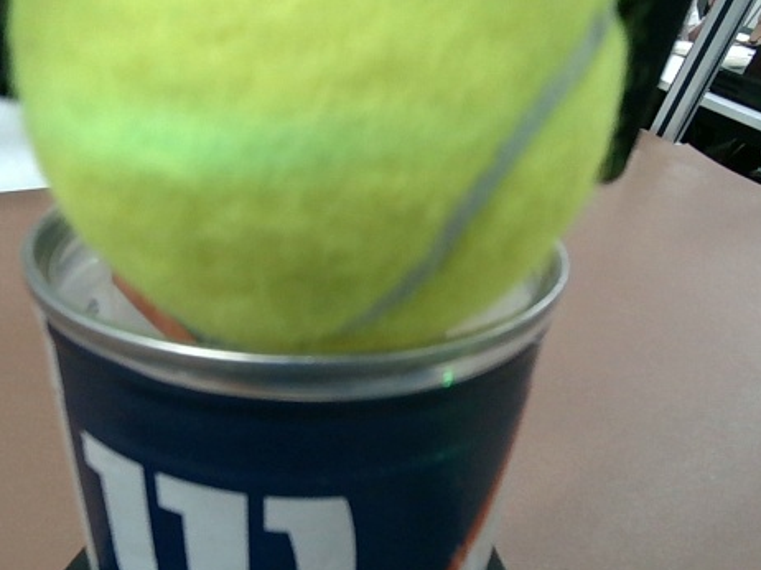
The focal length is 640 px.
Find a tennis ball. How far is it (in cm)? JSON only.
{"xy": [320, 140], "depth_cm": 6.2}
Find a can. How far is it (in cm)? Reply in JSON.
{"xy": [290, 511], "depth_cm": 8.3}
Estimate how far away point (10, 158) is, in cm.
53.1
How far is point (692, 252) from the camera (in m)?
0.659
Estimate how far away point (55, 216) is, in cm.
9.5
